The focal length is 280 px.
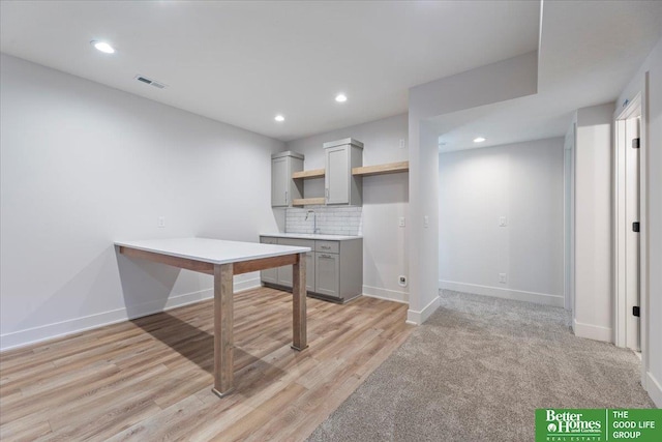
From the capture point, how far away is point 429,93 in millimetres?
2949

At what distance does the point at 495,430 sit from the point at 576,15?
7.32 ft

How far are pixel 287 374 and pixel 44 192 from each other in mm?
2831

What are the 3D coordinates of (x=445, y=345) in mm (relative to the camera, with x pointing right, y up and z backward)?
(1029, -1117, -2547)

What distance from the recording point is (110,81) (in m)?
2.98

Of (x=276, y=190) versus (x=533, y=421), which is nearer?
(x=533, y=421)

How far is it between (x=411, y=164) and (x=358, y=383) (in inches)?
86.0

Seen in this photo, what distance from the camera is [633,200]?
242 centimetres

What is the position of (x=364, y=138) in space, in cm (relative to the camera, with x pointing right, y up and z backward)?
(50, 124, -424)

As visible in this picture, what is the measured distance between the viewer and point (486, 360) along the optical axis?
2264 millimetres

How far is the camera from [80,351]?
2469 millimetres

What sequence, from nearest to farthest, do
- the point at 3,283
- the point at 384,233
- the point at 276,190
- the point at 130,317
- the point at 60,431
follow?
the point at 60,431, the point at 3,283, the point at 130,317, the point at 384,233, the point at 276,190

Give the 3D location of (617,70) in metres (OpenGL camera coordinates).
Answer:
(2.05, 1.07, -2.03)

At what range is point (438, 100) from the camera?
2.89 meters

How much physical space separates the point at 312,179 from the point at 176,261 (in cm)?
288

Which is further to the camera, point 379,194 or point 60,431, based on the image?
point 379,194

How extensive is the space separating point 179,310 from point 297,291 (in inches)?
80.0

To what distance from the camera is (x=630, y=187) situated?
243 cm

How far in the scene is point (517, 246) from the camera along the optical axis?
3908 mm

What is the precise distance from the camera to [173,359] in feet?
7.61

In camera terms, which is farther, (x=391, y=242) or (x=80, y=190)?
(x=391, y=242)

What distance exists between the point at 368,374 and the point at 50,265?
123 inches

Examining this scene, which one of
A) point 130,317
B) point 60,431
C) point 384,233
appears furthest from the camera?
point 384,233
